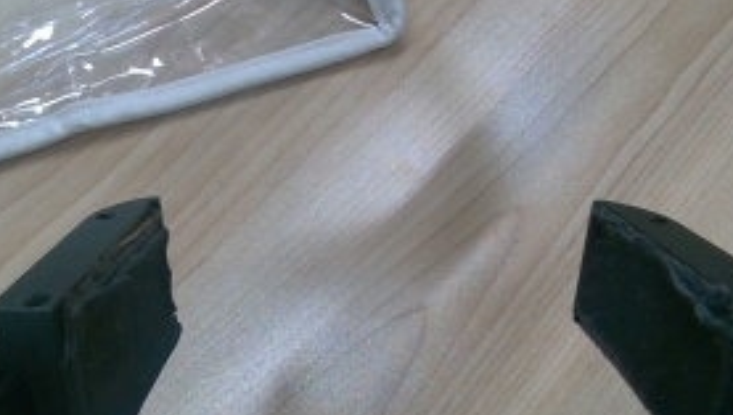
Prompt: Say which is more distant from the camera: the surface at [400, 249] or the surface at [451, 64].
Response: The surface at [451, 64].

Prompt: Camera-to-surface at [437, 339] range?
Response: About 14.4 centimetres.

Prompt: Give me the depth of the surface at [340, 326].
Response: About 14.7 centimetres.

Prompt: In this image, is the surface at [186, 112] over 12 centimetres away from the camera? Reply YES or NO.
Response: YES.

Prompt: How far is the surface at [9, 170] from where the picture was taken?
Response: About 17.2 centimetres.

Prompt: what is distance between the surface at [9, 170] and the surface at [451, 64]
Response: About 14.1 centimetres.

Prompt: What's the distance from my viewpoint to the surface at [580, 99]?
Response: About 17.6 centimetres.

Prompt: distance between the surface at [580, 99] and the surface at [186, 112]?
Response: About 12.0 centimetres.

